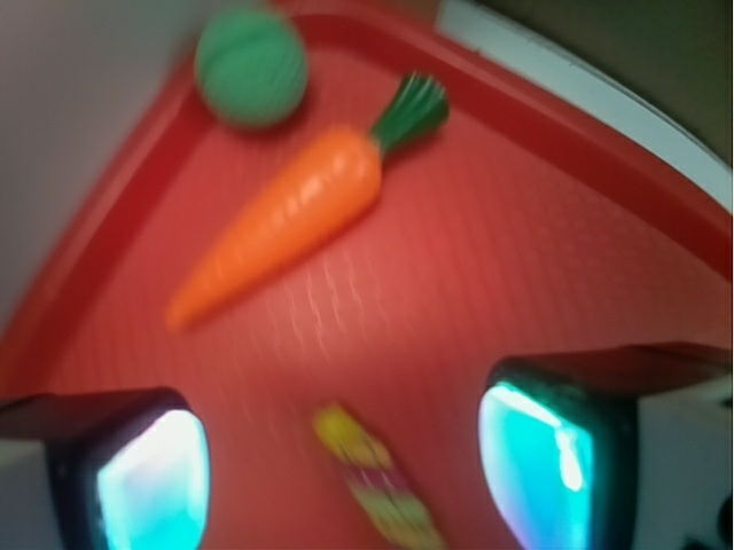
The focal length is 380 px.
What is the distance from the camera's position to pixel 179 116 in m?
0.149

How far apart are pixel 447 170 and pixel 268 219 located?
7.6 cm

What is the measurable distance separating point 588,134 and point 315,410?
5.99 inches

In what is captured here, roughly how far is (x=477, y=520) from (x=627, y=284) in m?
0.111

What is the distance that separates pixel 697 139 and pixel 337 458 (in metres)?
0.221

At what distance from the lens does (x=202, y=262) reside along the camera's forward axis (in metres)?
0.142

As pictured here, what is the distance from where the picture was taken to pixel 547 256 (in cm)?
15.1

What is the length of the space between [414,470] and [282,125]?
14.8 centimetres

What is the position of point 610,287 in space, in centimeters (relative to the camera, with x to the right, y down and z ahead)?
(10.7, 0.3, 14.9)

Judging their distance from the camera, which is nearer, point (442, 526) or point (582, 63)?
point (442, 526)

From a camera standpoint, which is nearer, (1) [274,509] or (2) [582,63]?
(1) [274,509]

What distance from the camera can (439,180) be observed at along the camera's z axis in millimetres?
155

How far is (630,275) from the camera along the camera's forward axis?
15.0cm

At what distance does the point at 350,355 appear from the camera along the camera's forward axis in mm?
146

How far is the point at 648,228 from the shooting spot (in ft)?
0.500

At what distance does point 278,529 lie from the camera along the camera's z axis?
0.137m

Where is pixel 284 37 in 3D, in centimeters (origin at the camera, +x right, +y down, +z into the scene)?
(-2.3, -8.8, 13.2)

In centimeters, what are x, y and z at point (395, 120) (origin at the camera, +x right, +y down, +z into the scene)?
(1.8, -6.0, 14.2)

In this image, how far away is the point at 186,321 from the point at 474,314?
11.2 cm

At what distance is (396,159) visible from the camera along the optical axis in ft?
0.513
